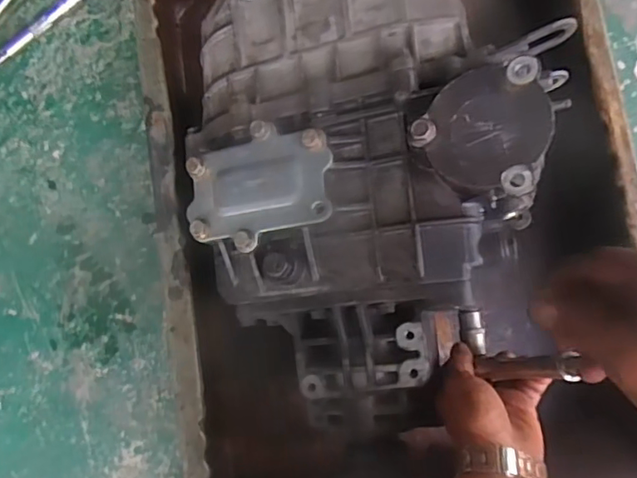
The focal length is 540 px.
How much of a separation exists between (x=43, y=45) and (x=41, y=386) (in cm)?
39.1

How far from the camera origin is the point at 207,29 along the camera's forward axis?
512mm

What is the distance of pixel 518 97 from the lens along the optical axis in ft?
1.18

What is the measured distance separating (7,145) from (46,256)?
0.449ft

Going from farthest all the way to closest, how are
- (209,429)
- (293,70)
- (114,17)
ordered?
(114,17) > (209,429) > (293,70)

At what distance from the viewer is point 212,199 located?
44.6 cm

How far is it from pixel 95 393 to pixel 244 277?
9.08 inches

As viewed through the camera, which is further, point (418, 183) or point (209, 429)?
point (209, 429)

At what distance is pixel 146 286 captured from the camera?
1.856 feet

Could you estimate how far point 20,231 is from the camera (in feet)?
1.87

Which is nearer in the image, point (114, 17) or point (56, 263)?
point (56, 263)

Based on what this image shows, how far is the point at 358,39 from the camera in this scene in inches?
17.67

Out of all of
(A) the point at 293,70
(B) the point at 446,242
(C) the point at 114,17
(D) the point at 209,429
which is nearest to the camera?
(B) the point at 446,242

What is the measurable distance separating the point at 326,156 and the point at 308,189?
28 millimetres

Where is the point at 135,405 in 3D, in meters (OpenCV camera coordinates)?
(-0.195, 0.177, 0.543)

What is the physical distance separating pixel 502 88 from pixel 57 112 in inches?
18.80

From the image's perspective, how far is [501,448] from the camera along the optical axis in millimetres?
384

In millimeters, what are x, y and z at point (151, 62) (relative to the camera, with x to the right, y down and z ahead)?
(-162, -167, 517)

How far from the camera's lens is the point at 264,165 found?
0.43 meters

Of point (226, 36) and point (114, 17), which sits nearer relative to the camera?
point (226, 36)

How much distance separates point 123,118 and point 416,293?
15.45 inches

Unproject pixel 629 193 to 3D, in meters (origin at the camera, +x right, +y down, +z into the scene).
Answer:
(0.276, -0.038, 0.528)

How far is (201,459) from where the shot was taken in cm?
44.5
